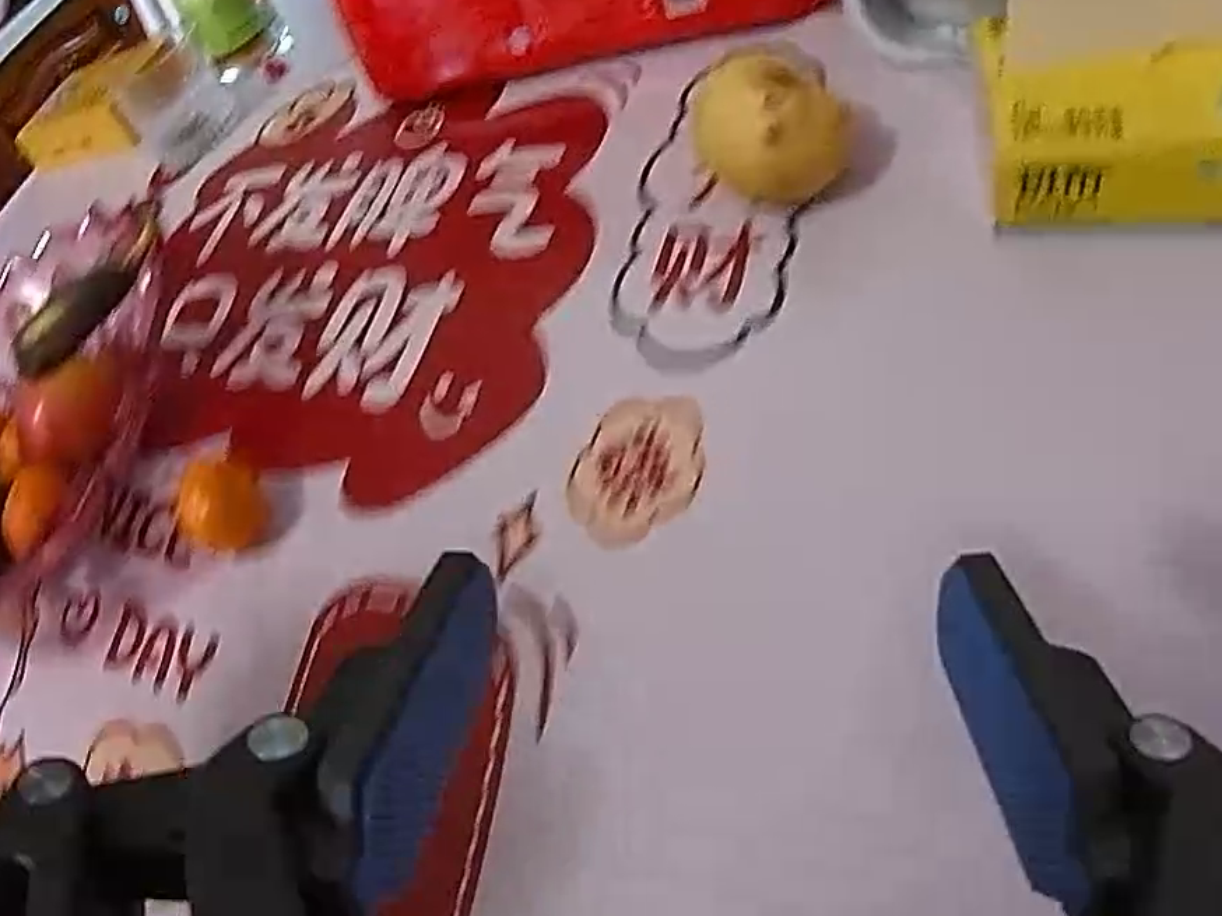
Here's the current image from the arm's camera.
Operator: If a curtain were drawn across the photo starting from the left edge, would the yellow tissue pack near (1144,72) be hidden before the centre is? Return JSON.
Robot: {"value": "no"}
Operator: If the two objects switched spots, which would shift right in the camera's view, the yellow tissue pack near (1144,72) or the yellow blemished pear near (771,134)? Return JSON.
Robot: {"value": "the yellow blemished pear"}
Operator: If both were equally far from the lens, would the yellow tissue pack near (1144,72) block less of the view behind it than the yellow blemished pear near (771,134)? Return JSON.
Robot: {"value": "no"}
